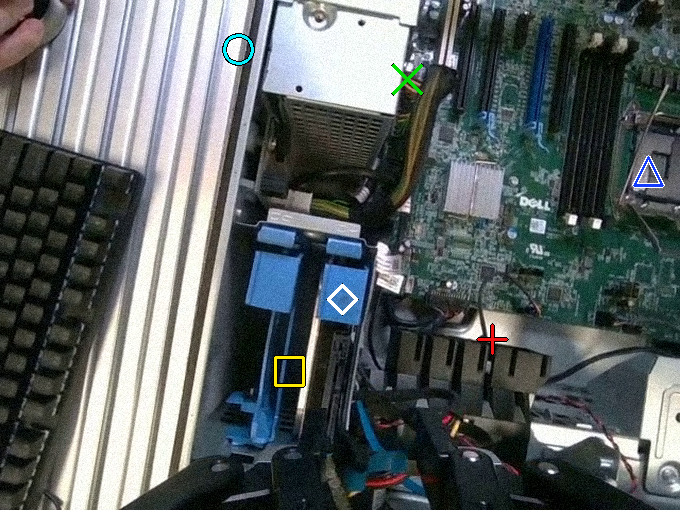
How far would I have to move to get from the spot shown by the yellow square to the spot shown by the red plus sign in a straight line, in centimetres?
They're about 18.9 centimetres apart.
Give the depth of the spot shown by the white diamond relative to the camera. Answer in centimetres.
19.5 centimetres.
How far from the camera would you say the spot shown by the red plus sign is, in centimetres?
I'd say 34.3 centimetres.
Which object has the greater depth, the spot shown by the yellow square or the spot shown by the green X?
Farther: the spot shown by the green X
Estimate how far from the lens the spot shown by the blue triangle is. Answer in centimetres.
Its depth is about 34.2 centimetres.
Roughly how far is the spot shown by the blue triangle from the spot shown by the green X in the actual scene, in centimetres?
Close to 21.7 centimetres.
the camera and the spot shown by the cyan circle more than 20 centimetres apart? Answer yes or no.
yes
